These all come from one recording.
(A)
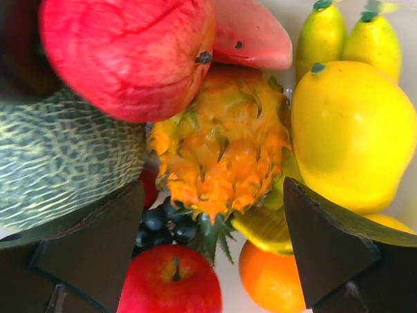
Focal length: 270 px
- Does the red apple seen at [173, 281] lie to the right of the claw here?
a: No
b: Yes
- a
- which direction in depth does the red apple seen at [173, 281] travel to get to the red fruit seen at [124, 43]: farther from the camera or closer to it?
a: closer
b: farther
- a
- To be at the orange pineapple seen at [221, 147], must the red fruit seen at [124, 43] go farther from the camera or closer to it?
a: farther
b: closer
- a
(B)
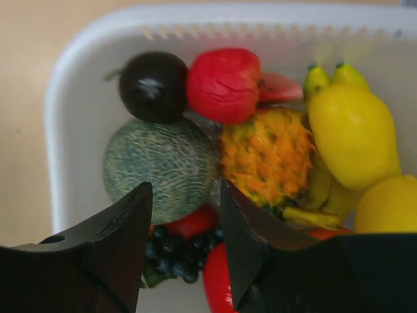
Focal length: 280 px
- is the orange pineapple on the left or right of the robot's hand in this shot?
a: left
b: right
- b
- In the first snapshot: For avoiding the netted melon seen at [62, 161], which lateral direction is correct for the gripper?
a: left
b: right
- b
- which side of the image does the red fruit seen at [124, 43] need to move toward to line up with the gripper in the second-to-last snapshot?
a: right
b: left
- a
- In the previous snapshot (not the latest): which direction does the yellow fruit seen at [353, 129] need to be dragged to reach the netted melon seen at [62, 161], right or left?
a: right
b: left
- b
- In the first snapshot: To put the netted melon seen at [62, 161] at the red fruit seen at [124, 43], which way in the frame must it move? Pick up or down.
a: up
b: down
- a
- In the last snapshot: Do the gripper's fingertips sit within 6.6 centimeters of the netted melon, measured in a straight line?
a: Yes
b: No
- b
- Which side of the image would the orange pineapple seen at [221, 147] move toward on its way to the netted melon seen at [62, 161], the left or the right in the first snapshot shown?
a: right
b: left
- b
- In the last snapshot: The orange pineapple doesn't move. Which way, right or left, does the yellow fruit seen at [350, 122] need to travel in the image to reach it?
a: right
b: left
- b
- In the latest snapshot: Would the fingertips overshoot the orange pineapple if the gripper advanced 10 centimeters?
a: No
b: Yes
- b
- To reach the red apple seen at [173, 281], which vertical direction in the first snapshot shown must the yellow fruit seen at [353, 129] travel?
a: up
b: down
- b
